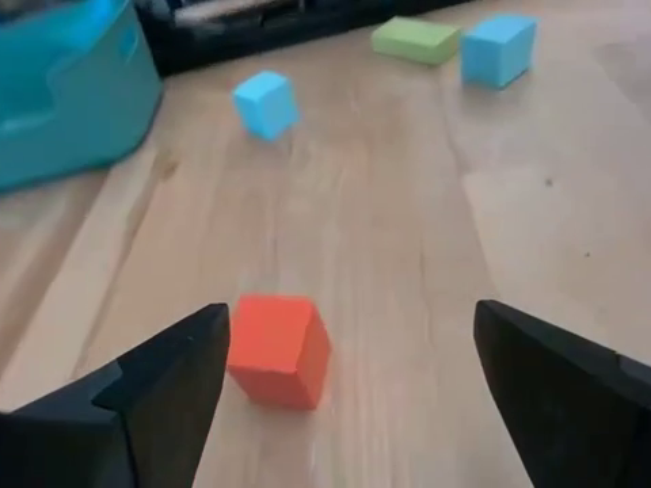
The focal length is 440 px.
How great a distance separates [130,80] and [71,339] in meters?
0.185

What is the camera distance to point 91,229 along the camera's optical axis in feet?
0.901

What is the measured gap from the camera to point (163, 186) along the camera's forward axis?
0.288m

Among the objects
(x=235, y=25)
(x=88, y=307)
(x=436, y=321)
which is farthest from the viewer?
(x=235, y=25)

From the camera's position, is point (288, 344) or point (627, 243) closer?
point (288, 344)

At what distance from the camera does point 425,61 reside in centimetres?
30.9

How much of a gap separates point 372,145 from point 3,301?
0.234 m

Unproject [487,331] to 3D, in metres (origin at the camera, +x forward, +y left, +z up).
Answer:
(0.098, -0.035, -0.019)

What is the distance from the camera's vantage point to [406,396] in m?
0.159

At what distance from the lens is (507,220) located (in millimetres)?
203

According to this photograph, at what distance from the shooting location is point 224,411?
17.1 centimetres

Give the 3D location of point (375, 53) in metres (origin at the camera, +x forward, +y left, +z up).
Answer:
(0.344, -0.038, 0.147)

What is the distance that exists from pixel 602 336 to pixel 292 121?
220 millimetres

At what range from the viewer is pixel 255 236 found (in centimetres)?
23.5

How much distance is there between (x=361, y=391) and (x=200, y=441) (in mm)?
87

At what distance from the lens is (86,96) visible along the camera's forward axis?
0.906 feet

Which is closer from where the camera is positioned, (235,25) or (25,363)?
(25,363)
